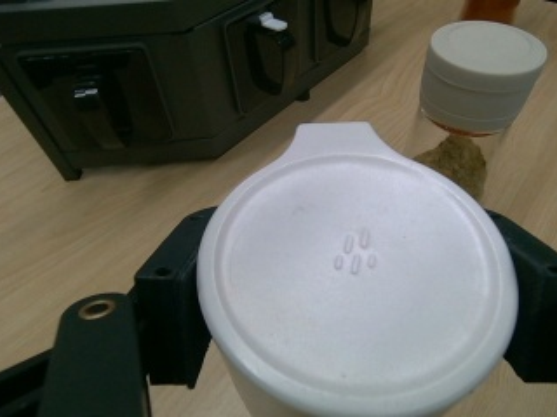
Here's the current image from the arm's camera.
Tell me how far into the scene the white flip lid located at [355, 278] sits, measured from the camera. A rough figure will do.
~8 cm
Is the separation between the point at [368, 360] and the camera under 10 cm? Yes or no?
Yes
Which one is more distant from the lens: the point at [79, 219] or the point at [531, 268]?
The point at [79, 219]
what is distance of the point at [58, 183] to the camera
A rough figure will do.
~40 cm
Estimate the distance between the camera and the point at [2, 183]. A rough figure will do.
~40 cm
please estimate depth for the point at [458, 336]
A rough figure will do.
~7 cm
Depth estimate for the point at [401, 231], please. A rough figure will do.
~8 cm
